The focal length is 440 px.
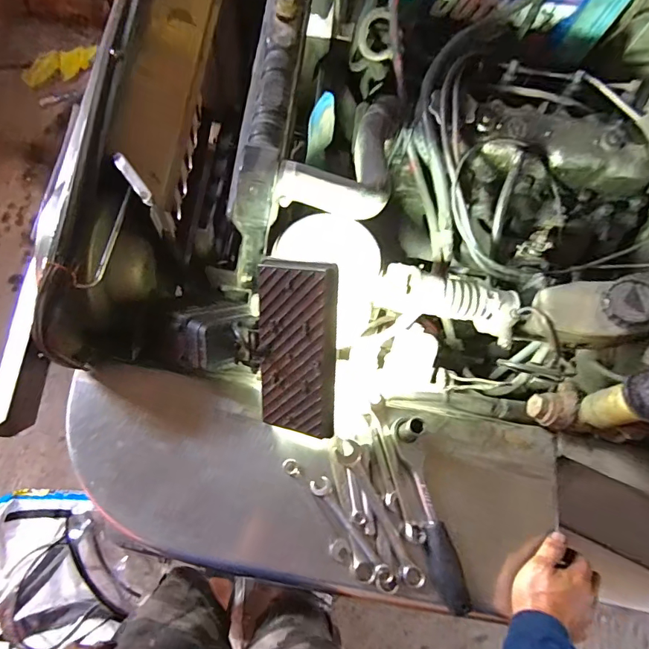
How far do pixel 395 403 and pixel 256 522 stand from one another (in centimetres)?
25.3

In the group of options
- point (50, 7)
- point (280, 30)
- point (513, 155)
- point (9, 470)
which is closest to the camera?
point (280, 30)

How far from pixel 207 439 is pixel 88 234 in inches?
12.17

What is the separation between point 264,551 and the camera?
54.5 cm

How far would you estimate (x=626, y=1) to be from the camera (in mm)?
889

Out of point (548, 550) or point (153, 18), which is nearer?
point (548, 550)

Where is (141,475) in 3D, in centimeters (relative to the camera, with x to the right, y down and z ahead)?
(-25.2, 20.9, 56.2)

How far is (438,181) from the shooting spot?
758 millimetres

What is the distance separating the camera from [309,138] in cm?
78.5

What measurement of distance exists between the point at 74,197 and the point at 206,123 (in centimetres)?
66.6

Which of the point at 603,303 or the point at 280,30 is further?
the point at 280,30

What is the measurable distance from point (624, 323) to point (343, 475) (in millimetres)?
383

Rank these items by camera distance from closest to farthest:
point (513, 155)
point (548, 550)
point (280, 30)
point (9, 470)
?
point (548, 550) → point (280, 30) → point (513, 155) → point (9, 470)

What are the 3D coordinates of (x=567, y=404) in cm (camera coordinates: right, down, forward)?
(31.5, 10.9, 61.0)

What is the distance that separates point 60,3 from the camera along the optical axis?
1726 mm

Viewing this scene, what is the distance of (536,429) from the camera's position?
641 mm

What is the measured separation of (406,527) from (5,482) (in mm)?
1276

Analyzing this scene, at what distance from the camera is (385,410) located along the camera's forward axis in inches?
24.61

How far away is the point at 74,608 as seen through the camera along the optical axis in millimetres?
960

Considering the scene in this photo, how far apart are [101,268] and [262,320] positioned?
20.9 cm

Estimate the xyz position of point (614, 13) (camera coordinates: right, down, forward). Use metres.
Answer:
(0.505, -0.545, 0.903)

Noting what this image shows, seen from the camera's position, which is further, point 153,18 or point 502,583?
point 153,18

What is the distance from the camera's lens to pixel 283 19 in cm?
66.0
